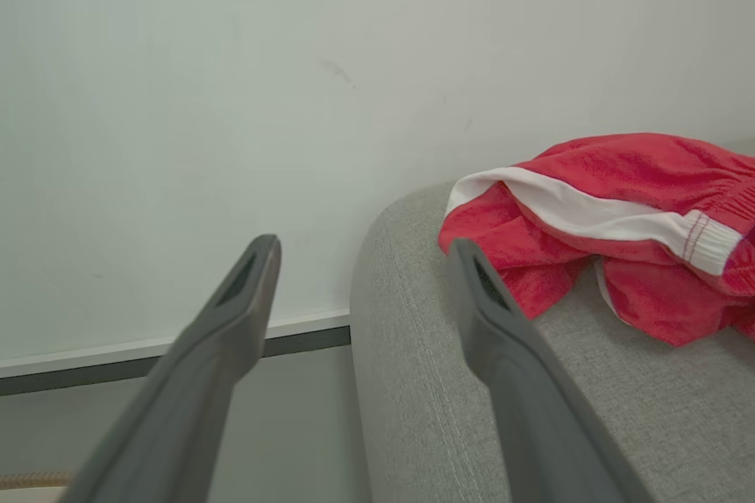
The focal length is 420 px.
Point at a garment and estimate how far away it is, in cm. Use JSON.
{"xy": [723, 247], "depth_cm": 17.1}
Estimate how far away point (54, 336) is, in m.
0.614
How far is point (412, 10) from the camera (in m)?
0.471
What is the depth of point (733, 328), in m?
0.211
